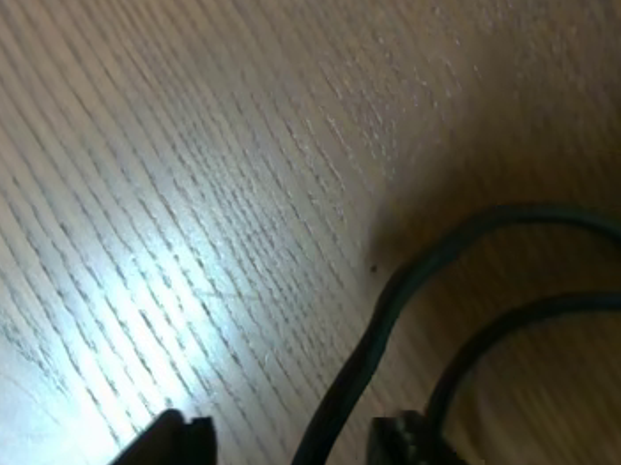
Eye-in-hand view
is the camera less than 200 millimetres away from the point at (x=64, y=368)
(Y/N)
Y

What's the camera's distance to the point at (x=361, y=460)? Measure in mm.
166 millimetres

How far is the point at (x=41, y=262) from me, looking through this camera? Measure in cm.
16.8 centimetres

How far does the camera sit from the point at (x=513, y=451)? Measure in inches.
6.3 inches

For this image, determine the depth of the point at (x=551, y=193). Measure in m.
0.149 metres

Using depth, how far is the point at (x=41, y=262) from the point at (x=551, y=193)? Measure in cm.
14.4 centimetres

